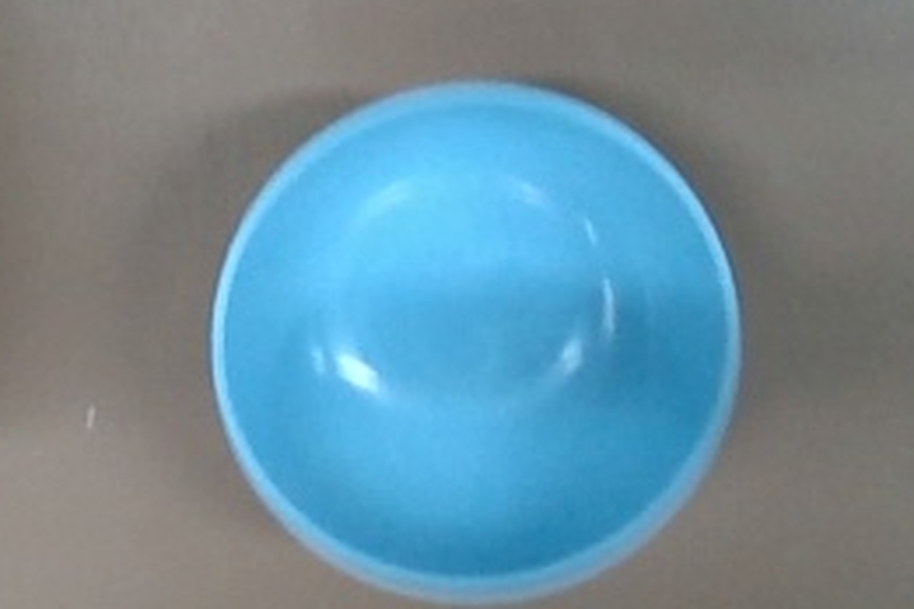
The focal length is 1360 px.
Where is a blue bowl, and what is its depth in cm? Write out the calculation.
Location: (474, 309)
Edge pixels: (211, 343), (737, 343)
Size in pixels = 737 - 211 = 526 px
Real size: about 13.7 cm
Depth = focal length * real size / size in pixels = 1360 * 13.7 / 526 = 35.4 cm
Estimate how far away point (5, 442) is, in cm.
41.1
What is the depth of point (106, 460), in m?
0.41
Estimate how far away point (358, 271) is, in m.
0.38
